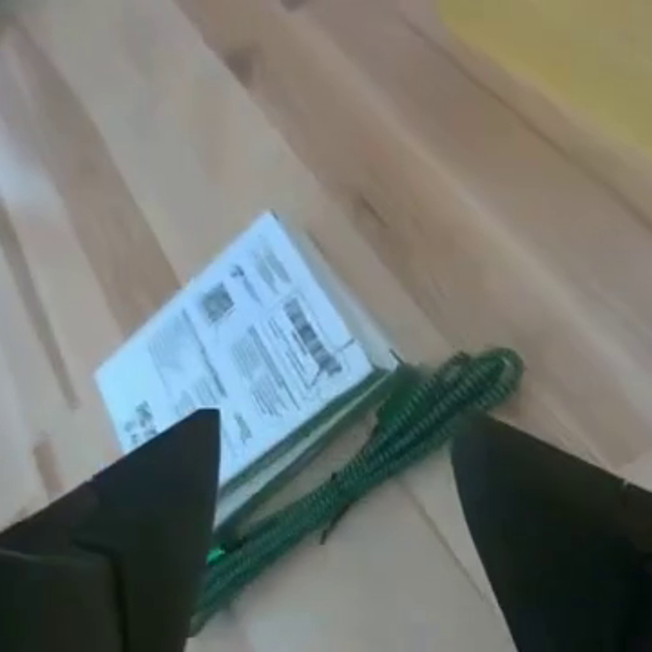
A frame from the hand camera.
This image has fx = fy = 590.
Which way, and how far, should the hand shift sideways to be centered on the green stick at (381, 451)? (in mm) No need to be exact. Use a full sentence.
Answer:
The left/right gap between the gripper fingers and the green stick at (381, 451) measures 24 mm right.
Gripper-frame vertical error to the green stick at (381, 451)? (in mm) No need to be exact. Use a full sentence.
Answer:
The up/down offset of the green stick at (381, 451) from the tool axis, in the gripper's own frame, is 60 mm down.
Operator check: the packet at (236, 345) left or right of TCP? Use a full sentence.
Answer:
Horizontally, the packet at (236, 345) is offset from the gripper to the left.
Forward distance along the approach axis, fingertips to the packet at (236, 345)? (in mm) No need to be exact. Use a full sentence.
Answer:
Depth-wise, along the approach, the packet at (236, 345) lies in front of the fingers by 123 mm.
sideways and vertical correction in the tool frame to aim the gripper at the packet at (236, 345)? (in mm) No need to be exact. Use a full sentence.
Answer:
Aligning the claw with the packet at (236, 345) in the end effector's frame takes 30 mm left and 33 mm down.
